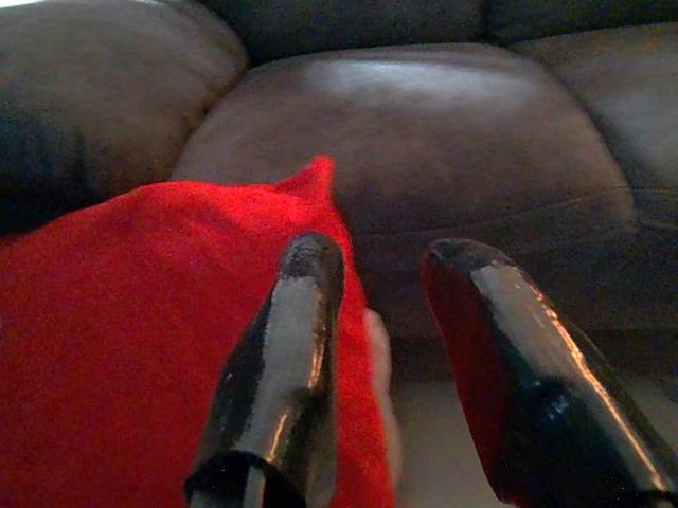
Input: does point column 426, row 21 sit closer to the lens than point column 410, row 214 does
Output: nope
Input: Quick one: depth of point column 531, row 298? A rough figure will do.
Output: approx. 7 cm
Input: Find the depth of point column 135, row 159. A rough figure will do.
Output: approx. 40 cm
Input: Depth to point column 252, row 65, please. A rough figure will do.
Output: approx. 81 cm
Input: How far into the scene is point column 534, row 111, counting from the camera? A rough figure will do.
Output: approx. 47 cm
